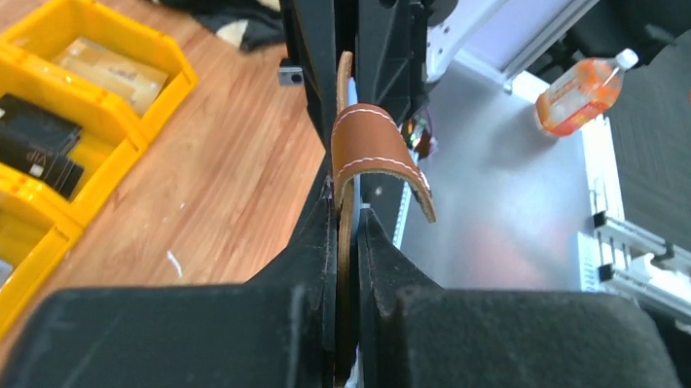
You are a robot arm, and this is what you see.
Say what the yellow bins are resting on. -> The yellow bins are on a wooden surface.
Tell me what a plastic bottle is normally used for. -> It is normally used for holding drinks or other liquids.
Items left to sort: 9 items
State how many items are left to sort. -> There are 9 items left to sort.
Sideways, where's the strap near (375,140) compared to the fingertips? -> right 7 mm
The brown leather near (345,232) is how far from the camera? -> 111 mm
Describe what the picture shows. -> A black gripper holds a curved brown strip with pale stitching above a wooden surface with yellow bins, with a plastic bottle with an orange label on a grey surface to the right.
